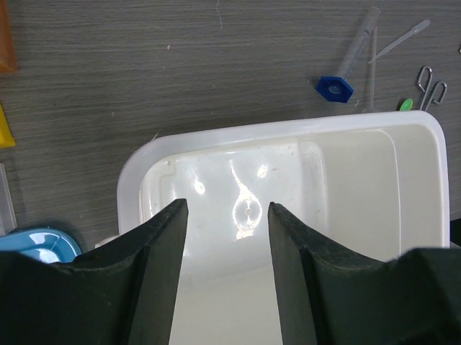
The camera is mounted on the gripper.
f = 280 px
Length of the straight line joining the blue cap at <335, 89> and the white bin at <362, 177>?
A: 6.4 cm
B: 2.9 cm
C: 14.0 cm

C

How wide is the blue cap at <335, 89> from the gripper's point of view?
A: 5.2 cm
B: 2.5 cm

A

